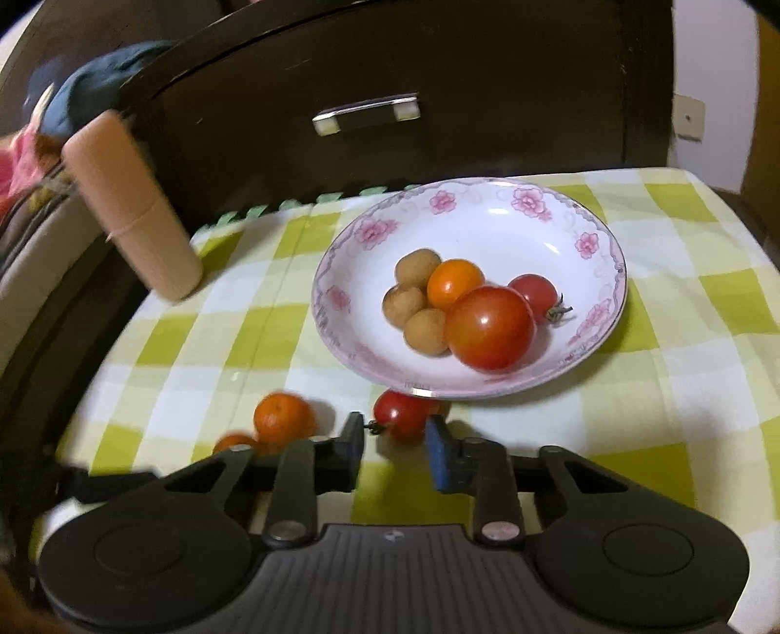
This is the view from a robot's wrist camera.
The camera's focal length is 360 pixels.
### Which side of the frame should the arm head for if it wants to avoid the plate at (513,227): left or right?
left

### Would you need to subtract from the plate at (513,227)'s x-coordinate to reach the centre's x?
yes

